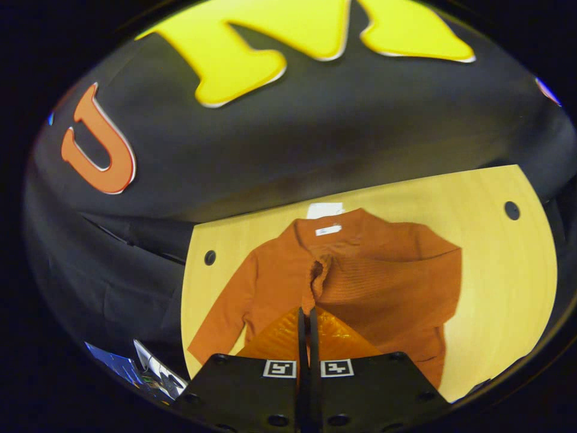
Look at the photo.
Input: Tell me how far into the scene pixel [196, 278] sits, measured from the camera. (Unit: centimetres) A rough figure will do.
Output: 55
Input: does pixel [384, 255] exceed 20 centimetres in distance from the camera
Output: yes
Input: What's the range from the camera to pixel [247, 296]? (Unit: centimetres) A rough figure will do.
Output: 44
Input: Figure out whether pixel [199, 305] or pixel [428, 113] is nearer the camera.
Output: pixel [428, 113]
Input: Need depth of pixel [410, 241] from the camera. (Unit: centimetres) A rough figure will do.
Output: 33
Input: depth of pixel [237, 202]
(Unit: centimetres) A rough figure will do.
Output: 49
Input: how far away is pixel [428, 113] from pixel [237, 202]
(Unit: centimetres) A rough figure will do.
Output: 47
